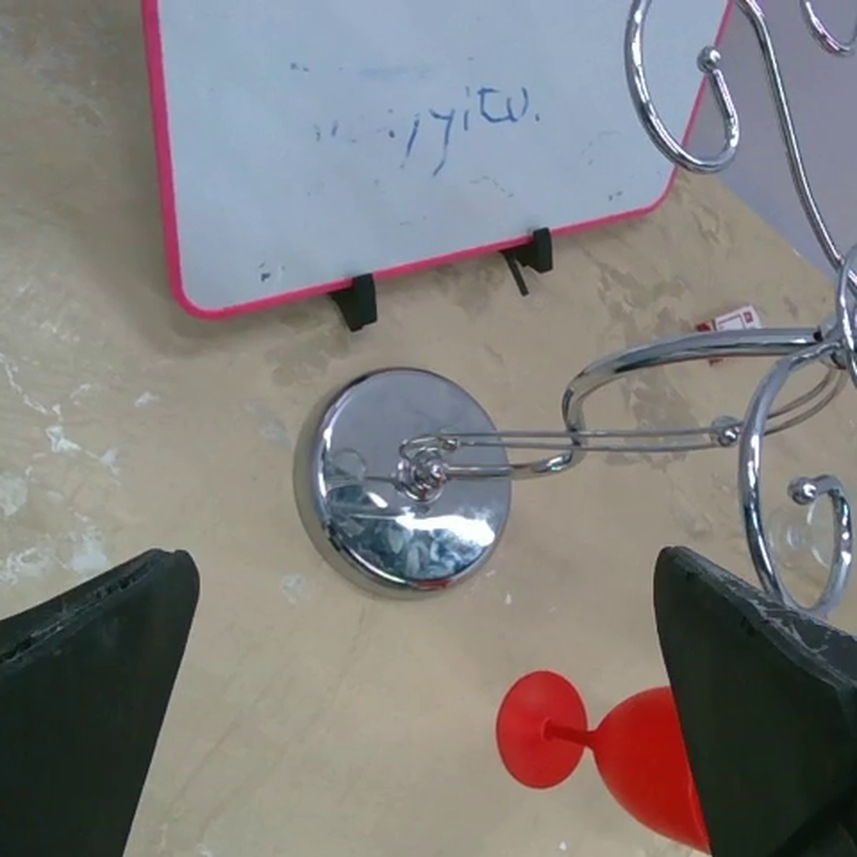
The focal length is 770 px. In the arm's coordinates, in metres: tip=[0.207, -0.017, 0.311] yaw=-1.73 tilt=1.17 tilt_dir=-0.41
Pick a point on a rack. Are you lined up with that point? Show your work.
Rack: pixel (404, 495)
Spot straight below the gripper: (142, 616)
Error right in the picture ≈ 0.141 m
Error up in the picture ≈ 0.076 m
Picture right, in the arm's axes = (cos(yaw), sin(yaw)) = (cos(-1.73), sin(-1.73)) = (-0.159, -0.987)
Picture up, in the arm's axes = (-sin(yaw), cos(yaw)) = (0.987, -0.159)
Move = error right * picture right + error up * picture up = 0.141 * (-0.159, -0.987) + 0.076 * (0.987, -0.159) = (0.053, -0.151) m
Target = tip + move = (0.207, -0.017) + (0.053, -0.151) = (0.260, -0.168) m
Length of the move = sqrt(0.053^2 + (-0.151)^2) = 0.160 m
Lined up (within 0.02 m)? 0.160 >= 0.02, so no
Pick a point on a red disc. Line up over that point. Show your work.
Red disc: pixel (541, 704)
Spot straight below the gripper: (142, 616)
Error right in the picture ≈ 0.258 m
Error up in the picture ≈ -0.051 m
Picture right, in the arm's axes = (cos(yaw), sin(yaw)) = (cos(-1.73), sin(-1.73)) = (-0.159, -0.987)
Picture up, in the arm's axes = (-sin(yaw), cos(yaw)) = (0.987, -0.159)
Move = error right * picture right + error up * picture up = 0.258 * (-0.159, -0.987) + (-0.051) * (0.987, -0.159) = (-0.091, -0.247) m
Target = tip + move = (0.207, -0.017) + (-0.091, -0.247) = (0.116, -0.264) m
Length of the move = sqrt((-0.091)^2 + (-0.247)^2) = 0.263 m
Already lined up (within 0.02 m)? 0.263 >= 0.02, so no
